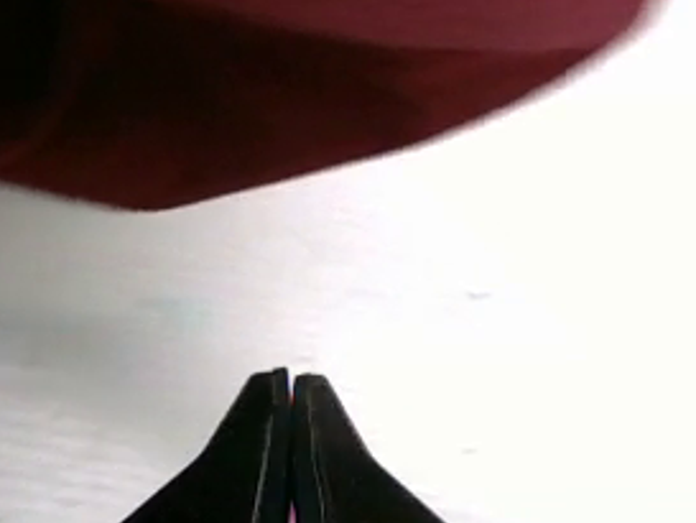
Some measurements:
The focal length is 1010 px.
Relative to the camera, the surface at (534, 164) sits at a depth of 0.308 m.
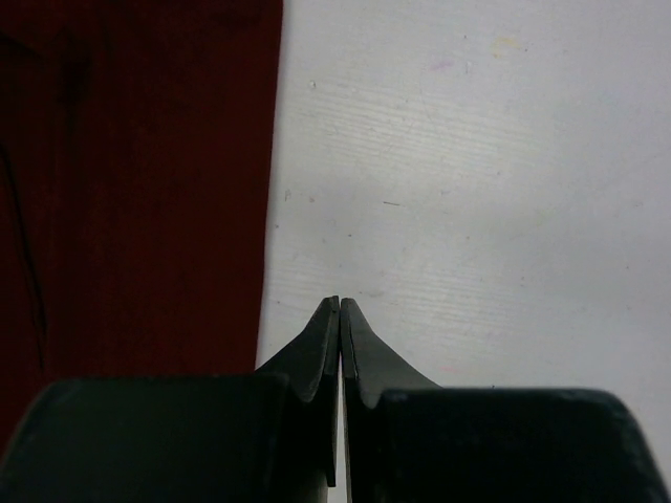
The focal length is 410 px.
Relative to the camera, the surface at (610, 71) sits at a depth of 0.234 m.
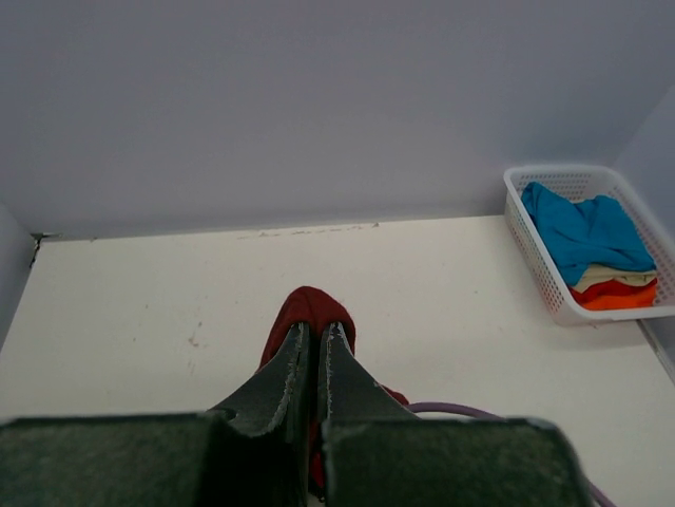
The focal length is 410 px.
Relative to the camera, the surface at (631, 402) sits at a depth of 0.662 m.
